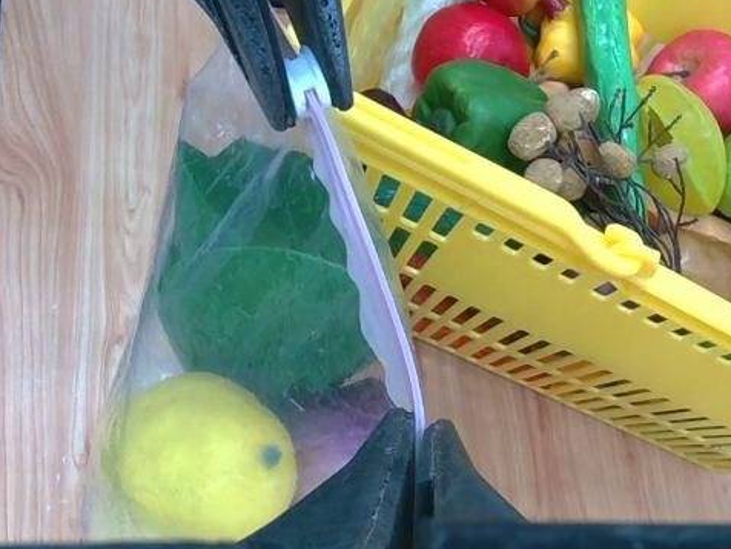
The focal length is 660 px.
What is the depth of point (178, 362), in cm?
24.6
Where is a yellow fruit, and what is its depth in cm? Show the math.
Pixel: (197, 462)
Opposite edges: (130, 507), (267, 410)
Size in the image = sqrt((267 - 130)^2 + (507 - 410)^2) = 168 px
Actual size ≈ 6.0 cm
Depth = focal length * actual size / size in the image = 660 * 6.0 / 168 = 23.6 cm
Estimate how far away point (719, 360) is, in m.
0.330
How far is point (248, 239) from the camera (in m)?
0.218
